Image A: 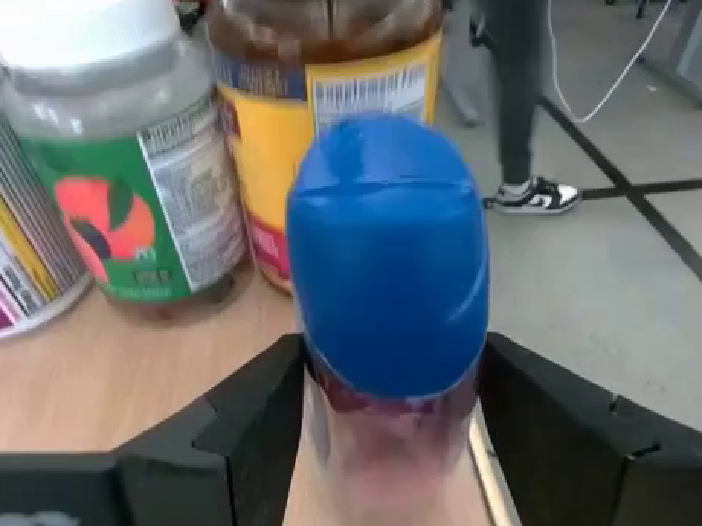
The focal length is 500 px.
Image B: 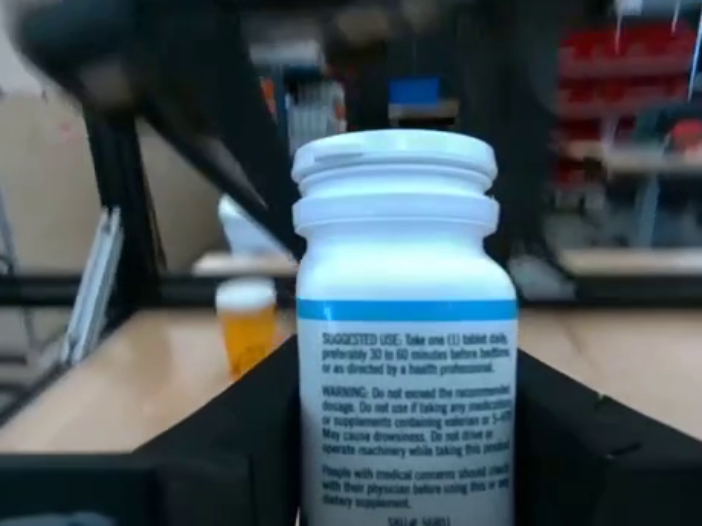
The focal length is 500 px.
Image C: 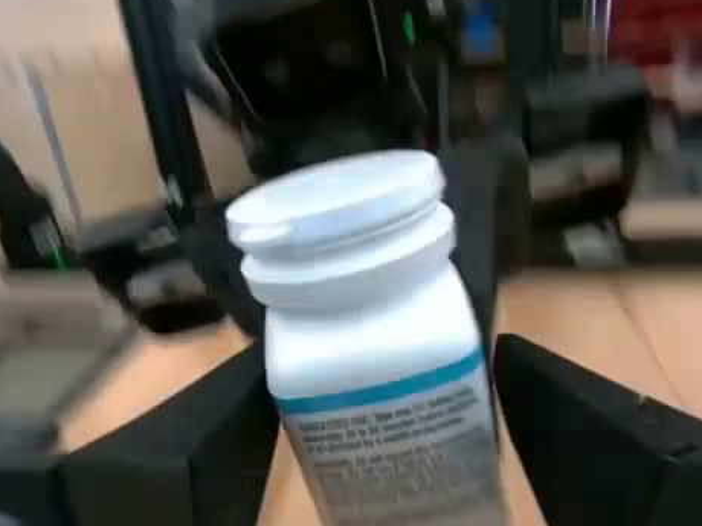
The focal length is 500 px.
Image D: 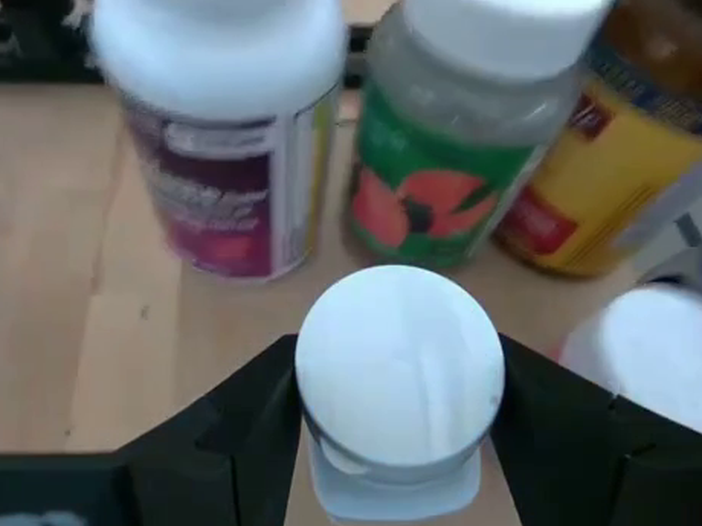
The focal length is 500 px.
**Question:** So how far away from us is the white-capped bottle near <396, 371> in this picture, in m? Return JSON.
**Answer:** {"answer_m": 0.09}

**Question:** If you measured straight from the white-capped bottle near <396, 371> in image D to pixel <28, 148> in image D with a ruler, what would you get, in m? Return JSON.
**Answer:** {"answer_m": 0.42}

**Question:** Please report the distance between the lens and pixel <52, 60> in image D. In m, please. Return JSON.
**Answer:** {"answer_m": 0.41}

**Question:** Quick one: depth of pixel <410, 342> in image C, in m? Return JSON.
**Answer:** {"answer_m": 0.08}

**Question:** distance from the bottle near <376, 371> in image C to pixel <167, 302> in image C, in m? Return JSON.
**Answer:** {"answer_m": 0.14}

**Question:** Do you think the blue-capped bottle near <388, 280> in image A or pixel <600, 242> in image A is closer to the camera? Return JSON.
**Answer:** {"answer": "blue-capped bottle near <388, 280> in image A"}

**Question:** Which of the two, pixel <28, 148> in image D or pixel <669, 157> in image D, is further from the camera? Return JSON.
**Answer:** {"answer": "pixel <28, 148> in image D"}

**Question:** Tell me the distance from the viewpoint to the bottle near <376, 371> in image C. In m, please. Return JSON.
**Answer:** {"answer_m": 0.08}

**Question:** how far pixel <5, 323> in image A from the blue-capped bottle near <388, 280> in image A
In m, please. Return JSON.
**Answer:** {"answer_m": 0.17}

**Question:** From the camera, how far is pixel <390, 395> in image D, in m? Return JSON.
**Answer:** {"answer_m": 0.09}

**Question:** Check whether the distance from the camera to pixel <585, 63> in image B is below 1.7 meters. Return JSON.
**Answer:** {"answer": false}

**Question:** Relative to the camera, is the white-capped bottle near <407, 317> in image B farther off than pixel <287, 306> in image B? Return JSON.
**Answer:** {"answer": false}

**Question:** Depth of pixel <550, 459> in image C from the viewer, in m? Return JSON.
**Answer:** {"answer_m": 0.08}

